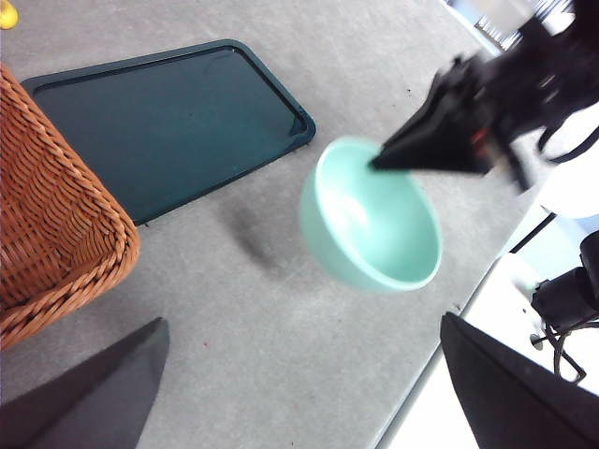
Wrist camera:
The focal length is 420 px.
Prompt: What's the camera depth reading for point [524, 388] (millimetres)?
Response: 81 mm

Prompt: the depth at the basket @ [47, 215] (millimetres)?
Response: 297 mm

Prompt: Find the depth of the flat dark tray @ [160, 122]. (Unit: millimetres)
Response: 412 mm

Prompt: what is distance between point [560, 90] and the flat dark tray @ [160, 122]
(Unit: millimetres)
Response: 335 mm

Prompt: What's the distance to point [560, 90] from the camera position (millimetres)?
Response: 284 mm

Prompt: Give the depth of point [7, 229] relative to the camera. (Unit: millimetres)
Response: 295 mm

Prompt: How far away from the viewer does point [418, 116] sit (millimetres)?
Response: 341 mm

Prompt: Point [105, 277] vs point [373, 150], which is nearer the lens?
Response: point [105, 277]

